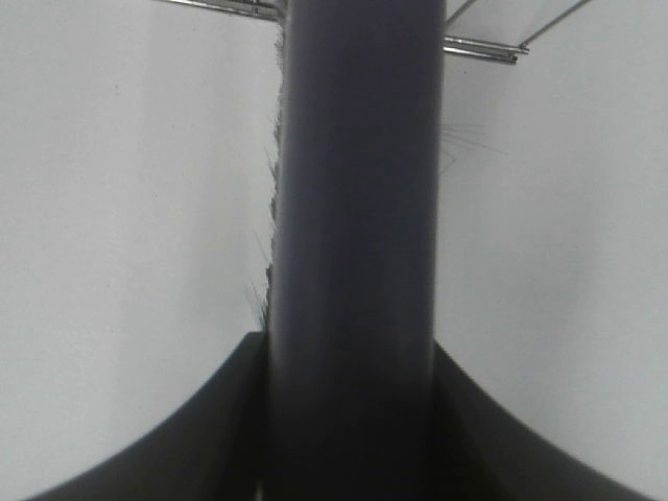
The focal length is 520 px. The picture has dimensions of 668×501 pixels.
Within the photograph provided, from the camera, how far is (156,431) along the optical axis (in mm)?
77

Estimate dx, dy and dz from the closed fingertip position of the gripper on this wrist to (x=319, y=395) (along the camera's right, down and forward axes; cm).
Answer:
(-0.3, -0.4, -3.4)

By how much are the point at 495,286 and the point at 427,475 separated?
0.156m

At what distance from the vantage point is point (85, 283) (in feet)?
0.683

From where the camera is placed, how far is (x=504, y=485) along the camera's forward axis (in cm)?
6.3

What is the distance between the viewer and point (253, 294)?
219 millimetres

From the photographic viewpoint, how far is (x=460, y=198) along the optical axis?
0.230 m

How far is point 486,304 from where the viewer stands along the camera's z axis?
0.235 meters

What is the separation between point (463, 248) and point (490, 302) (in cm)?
2.7

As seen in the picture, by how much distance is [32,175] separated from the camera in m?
0.203

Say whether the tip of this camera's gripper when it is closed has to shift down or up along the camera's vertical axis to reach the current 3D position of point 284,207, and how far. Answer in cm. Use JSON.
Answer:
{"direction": "up", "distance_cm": 3.6}

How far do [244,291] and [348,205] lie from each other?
0.138m

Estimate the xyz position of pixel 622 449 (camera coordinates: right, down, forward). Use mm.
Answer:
(137, 103, 250)

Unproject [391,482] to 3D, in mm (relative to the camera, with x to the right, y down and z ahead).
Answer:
(9, 41, 85)

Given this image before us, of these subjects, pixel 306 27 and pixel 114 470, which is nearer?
pixel 114 470

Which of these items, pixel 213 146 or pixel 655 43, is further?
pixel 655 43

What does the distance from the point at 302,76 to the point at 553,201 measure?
174 millimetres

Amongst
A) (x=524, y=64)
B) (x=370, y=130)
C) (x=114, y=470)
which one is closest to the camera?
(x=114, y=470)

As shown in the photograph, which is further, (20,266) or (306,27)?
(20,266)

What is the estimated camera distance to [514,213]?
23.4 centimetres

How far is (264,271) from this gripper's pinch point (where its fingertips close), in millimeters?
104

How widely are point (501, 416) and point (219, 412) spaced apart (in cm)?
4.4

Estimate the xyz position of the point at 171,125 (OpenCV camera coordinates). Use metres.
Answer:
(-0.065, -0.043, 0.210)

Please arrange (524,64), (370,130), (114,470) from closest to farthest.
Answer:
(114,470) < (370,130) < (524,64)

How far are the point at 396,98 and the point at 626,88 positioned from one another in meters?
0.194

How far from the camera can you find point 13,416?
0.207 metres

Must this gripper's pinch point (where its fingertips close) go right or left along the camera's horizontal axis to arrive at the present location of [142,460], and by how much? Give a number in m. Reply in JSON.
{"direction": "left", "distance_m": 0.025}
